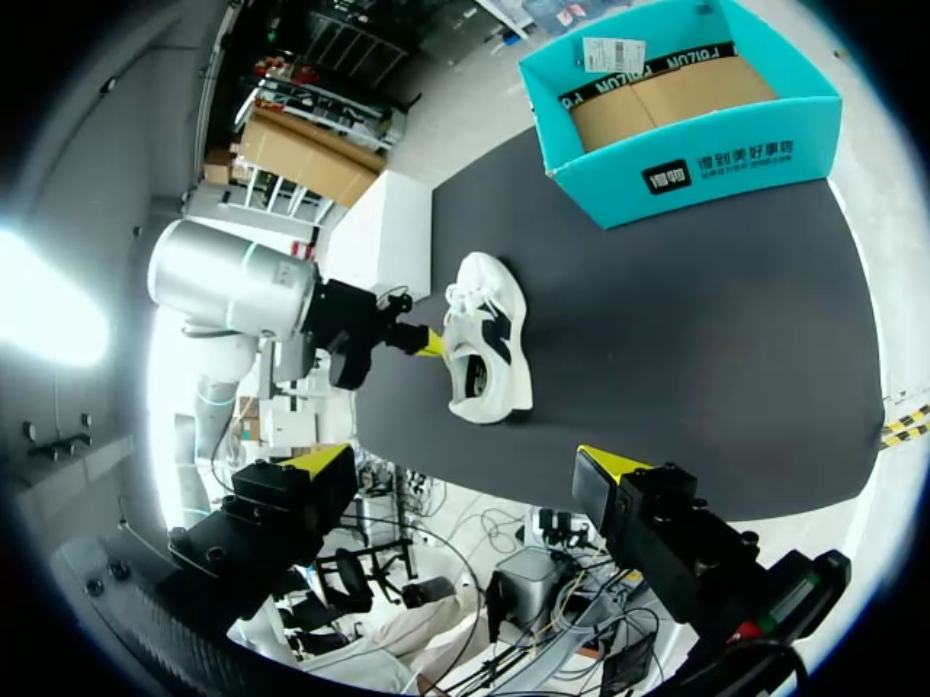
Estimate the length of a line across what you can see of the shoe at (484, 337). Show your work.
True size: about 27.7 cm
Edges: (478, 252), (491, 423)
Size in pixels = sqrt((491 - 478)^2 + (423 - 252)^2) = 171 px
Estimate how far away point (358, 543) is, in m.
1.980
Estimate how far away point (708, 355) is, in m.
0.283
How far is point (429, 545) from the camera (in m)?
1.723
